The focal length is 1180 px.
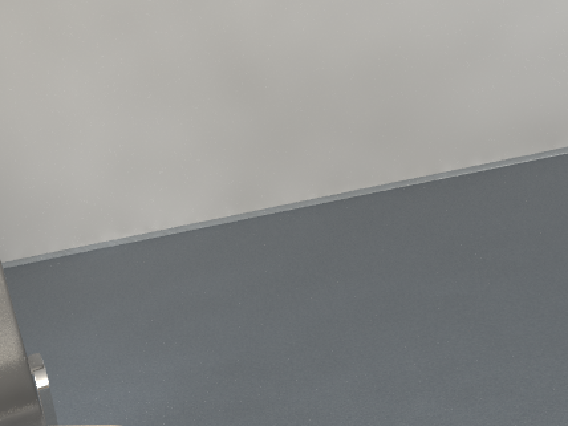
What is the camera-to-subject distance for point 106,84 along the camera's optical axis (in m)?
6.93

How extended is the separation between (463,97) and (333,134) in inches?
31.3

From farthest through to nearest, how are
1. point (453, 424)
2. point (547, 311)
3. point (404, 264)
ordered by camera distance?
point (404, 264), point (547, 311), point (453, 424)

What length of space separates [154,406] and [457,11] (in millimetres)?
3165

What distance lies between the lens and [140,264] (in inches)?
267

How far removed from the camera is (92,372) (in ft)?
18.0

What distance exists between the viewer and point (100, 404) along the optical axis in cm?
517

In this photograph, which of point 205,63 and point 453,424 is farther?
point 205,63

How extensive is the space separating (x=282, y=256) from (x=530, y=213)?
1334mm

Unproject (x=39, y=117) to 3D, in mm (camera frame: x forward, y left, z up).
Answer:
(6960, 1470, 574)

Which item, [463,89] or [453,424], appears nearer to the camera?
[453,424]

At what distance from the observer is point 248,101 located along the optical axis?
23.0ft

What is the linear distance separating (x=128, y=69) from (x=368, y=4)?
1456 millimetres

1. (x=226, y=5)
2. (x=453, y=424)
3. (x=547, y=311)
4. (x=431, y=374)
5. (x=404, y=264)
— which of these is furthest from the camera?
(x=226, y=5)

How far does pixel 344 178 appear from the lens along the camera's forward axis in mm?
7207

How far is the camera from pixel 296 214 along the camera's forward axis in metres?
7.11

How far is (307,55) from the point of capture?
6.96 m

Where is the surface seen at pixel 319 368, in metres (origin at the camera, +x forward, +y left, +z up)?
(5.11, -0.15, -0.67)

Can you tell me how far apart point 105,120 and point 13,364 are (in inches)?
126

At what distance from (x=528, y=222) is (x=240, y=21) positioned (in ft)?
6.57

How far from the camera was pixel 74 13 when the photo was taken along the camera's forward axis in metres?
6.78

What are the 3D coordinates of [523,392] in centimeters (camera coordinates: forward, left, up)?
(461, -90, -68)

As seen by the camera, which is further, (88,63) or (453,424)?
(88,63)
